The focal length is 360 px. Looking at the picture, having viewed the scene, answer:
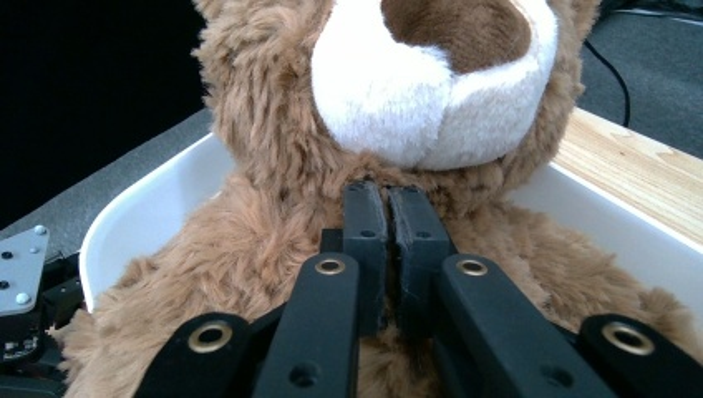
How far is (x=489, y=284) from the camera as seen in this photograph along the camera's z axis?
0.07 m

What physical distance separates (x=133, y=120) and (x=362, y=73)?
48.46 inches

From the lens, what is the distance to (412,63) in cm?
9.5

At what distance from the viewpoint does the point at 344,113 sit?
0.10 m

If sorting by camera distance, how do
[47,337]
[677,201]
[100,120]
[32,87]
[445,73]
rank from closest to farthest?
[445,73] → [47,337] → [677,201] → [32,87] → [100,120]

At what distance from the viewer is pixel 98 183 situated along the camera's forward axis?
1.22 meters

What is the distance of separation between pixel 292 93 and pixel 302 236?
1.71 inches

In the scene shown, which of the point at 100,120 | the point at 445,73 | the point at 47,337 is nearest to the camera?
the point at 445,73

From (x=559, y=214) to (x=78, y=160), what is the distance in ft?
4.31

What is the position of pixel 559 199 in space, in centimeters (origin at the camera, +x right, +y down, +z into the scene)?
(9.1, 0.1, 15.6)

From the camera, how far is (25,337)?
21.4cm

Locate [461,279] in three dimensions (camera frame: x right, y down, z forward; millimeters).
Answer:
(21, 16, 70)

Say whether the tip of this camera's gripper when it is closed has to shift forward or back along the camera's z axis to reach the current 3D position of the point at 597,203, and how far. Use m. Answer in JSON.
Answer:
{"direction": "forward", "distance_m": 0.030}

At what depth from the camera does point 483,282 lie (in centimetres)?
6.8

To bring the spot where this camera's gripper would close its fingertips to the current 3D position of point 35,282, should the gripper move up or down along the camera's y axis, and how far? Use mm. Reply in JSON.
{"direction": "down", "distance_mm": 41}

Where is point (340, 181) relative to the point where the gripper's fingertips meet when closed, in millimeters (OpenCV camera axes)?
(-12, -12, 1)

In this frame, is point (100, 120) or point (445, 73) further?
point (100, 120)

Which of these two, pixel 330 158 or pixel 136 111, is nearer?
pixel 330 158

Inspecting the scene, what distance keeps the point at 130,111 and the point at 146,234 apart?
3.549 feet

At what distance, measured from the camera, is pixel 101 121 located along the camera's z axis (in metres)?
1.05

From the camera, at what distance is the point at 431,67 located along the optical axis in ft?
0.31

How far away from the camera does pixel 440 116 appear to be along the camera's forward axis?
99 millimetres

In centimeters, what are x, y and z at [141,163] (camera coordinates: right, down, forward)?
(-72.1, -12.2, 123.7)

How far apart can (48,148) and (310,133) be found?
4.075 ft

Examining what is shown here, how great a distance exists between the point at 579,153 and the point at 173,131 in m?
1.23

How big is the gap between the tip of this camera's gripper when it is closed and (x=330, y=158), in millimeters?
24

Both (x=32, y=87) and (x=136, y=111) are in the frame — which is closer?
(x=32, y=87)
